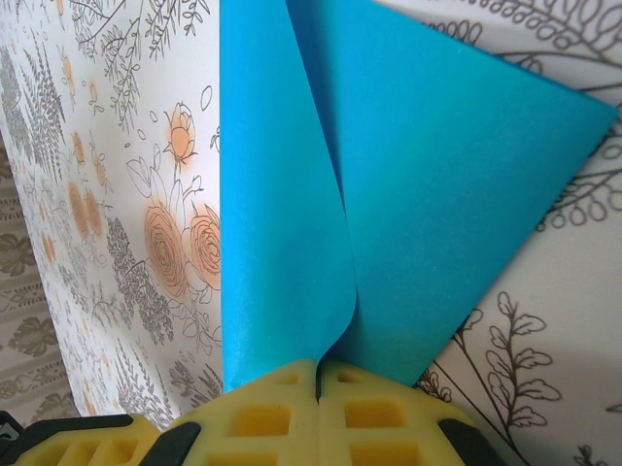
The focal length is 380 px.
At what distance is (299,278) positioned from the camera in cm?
8.7

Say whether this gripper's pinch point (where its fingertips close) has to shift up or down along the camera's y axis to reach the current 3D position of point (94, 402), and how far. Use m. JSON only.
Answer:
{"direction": "down", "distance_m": 0.154}

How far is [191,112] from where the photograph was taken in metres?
0.115

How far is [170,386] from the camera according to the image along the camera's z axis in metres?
0.195

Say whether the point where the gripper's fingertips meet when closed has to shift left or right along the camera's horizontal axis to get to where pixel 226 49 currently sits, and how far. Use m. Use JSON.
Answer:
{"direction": "left", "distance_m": 0.021}

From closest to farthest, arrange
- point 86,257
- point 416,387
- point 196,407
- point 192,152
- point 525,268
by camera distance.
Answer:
point 525,268
point 416,387
point 192,152
point 196,407
point 86,257

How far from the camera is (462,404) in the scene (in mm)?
68

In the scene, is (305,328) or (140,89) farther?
(140,89)

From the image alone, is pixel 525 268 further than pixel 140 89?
No

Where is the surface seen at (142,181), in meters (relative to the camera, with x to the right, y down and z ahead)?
(-0.072, -0.022, 0.159)

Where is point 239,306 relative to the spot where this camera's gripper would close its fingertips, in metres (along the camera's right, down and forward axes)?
(-0.020, -0.017, 0.003)

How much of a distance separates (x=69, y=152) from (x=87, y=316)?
156 millimetres

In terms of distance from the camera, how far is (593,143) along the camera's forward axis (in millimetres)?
45

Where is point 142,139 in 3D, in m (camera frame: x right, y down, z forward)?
(-0.068, -0.037, 0.149)

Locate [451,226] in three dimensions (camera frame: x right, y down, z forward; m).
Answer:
(0.022, -0.001, 0.061)

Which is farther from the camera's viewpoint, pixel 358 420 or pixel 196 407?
pixel 196 407

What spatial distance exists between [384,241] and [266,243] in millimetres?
30

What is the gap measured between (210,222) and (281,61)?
0.062 metres

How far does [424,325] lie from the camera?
0.226 feet

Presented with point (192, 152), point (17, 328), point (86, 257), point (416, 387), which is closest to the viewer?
point (416, 387)

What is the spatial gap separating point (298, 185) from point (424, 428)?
0.165 ft

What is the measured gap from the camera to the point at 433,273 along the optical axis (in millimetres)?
65

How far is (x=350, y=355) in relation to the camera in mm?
83

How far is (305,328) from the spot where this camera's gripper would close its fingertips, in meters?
0.014

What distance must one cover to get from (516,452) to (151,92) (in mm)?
144

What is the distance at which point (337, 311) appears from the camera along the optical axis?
82 millimetres

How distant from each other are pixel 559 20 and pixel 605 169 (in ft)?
0.062
